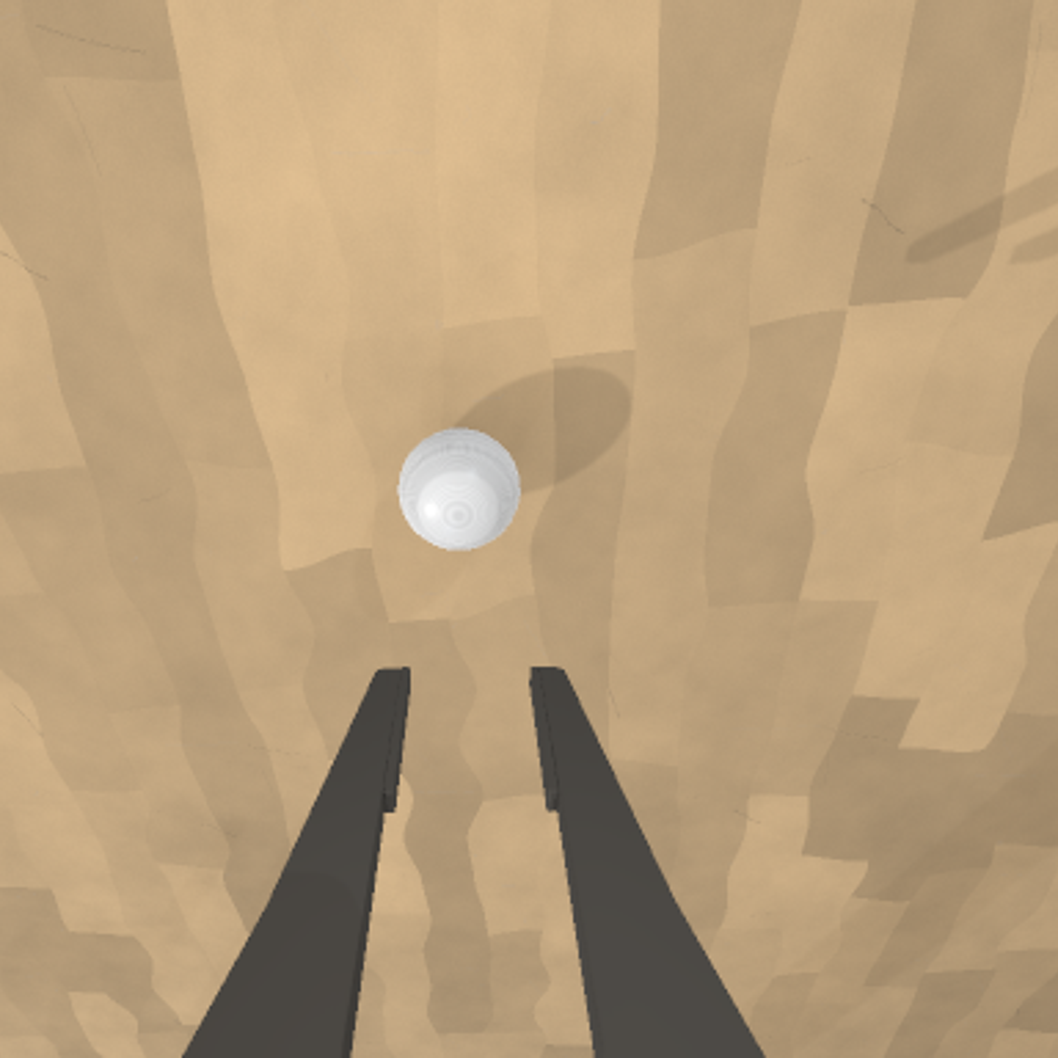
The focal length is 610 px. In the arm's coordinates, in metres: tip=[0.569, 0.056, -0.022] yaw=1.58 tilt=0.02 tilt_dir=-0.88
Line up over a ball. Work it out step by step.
Ball: pixel (458, 489)
Spot straight below the gripper: (472, 519)
Gap right in the image: about -0.005 m
Gap up in the image: about 0.011 m
Image right, in the arm's axes = (cos(yaw), sin(yaw)) = (cos(1.58), sin(1.58)) = (-0.009, 1.000)
Image up, in the arm's axes = (-sin(yaw), cos(yaw)) = (-1.000, -0.009)
Move = gap right * image right + gap up * image up = -0.005 * (-0.009, 1.000) + 0.011 * (-1.000, -0.009) = (-0.011, -0.005) m
Goal = tip + move = (0.569, 0.056) + (-0.011, -0.005) = (0.558, 0.051) m
Length of the move = sqrt((-0.011)^2 + (-0.005)^2) = 0.012 m
Lined up already (within 0.02 m)? 0.012 < 0.02, so yes
